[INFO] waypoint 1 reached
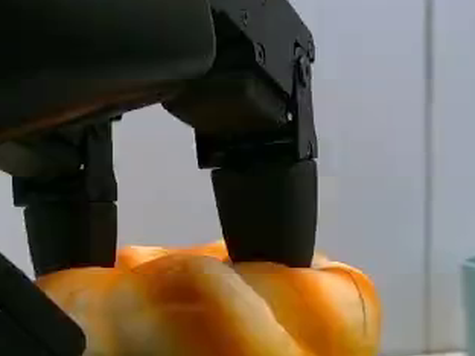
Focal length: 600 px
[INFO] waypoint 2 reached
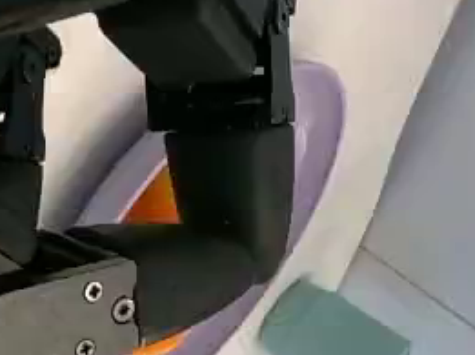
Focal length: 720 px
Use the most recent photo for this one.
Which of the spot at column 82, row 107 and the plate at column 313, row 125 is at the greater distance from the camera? the plate at column 313, row 125
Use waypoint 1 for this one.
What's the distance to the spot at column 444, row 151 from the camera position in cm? 42.9 centimeters
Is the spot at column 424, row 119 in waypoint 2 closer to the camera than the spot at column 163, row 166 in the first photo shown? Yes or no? no
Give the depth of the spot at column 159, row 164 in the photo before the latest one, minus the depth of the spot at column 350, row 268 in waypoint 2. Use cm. -21.7 centimeters
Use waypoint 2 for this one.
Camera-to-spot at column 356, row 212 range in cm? 57.0 centimeters
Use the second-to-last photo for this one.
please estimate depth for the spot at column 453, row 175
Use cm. 43.1 centimeters
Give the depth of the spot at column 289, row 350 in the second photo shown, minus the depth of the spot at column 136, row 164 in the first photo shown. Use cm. 10.5 centimeters
